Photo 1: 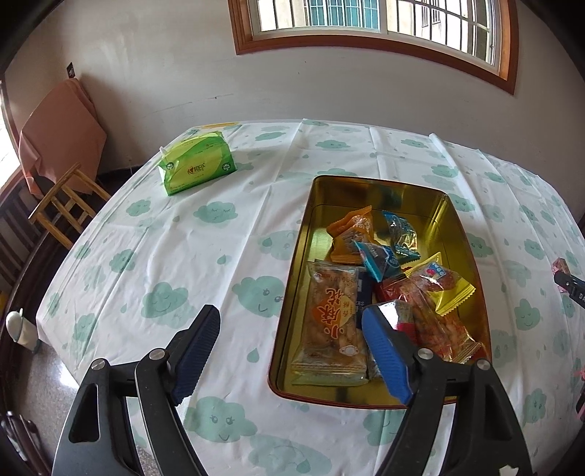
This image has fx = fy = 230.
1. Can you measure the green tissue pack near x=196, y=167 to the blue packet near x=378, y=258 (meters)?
0.322 m
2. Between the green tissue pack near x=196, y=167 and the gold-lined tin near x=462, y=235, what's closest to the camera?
the gold-lined tin
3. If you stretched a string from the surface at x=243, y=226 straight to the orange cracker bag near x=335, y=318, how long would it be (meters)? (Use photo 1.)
0.178 m
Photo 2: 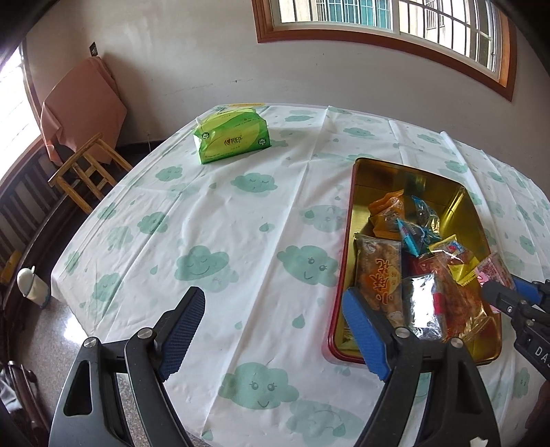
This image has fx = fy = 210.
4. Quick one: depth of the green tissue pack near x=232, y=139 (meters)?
0.344 m
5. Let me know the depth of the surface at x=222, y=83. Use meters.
1.127 m
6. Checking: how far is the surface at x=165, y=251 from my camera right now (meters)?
0.250 m
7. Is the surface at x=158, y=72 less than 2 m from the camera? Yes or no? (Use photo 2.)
yes
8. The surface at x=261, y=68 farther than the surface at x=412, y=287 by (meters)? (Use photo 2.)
0.829 m
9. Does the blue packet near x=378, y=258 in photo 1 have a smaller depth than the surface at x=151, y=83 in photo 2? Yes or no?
yes
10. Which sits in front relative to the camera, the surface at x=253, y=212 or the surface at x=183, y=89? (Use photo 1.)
the surface at x=253, y=212
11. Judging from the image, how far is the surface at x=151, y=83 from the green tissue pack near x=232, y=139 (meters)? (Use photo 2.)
1.704 m
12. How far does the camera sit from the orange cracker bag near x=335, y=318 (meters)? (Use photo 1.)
0.165 m
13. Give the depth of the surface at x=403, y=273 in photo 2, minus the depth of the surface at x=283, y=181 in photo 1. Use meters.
-0.164 m
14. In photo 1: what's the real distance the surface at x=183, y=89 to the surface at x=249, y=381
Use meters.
1.593 m
